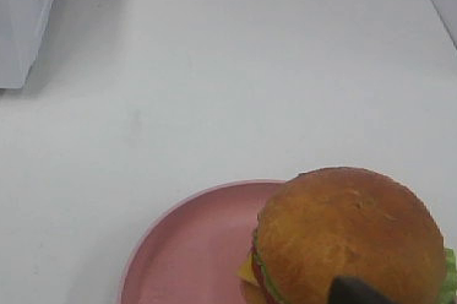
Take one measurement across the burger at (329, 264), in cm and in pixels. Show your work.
Real size ~ 11.4 cm
Opposite edges: (244, 296), (436, 225)
Size in pixels = sqrt((436 - 244)**2 + (296 - 225)**2) = 205 px
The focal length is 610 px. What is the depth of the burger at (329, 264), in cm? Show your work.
Distance from the camera = focal length * real size / size in pixels = 610 * 11.4 / 205 = 33.9 cm
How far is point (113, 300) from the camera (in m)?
0.393
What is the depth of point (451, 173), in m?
0.469
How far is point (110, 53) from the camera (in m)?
0.577
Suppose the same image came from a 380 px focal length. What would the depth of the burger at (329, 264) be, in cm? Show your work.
Distance from the camera = focal length * real size / size in pixels = 380 * 11.4 / 205 = 21.1 cm
